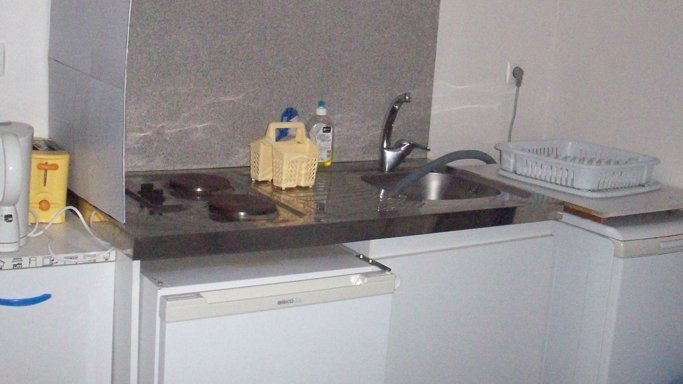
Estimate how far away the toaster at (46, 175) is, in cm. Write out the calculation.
Opposite edges: (50, 139), (45, 223)
Physical size ≈ 20.0 cm
Apparent size = √((50 − 45)² + (223 − 139)²) = 84 px
Focal length ≈ 950 px
Depth = focal length × physical size / apparent size = 950 × 20.0 / 84 = 226.2 cm
